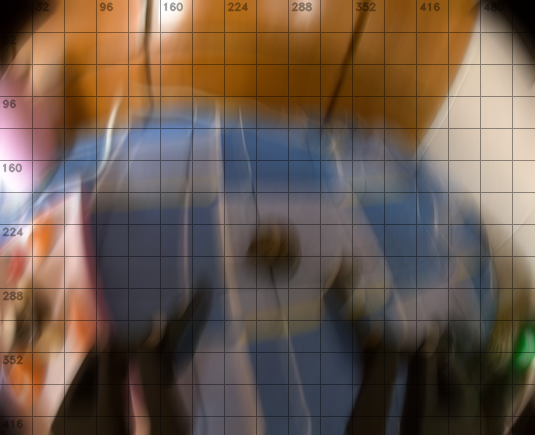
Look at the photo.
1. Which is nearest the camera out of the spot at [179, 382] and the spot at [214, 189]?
spot at [179, 382]
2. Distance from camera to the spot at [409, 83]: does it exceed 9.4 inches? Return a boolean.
True
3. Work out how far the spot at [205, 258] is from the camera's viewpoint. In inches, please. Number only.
7.4
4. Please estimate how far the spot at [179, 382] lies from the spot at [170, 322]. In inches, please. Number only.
3.9
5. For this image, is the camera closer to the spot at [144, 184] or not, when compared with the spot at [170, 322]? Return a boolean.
False
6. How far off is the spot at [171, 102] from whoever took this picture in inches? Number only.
10.6
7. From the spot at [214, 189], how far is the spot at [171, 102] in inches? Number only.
7.7
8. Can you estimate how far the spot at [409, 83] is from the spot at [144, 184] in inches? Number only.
24.4
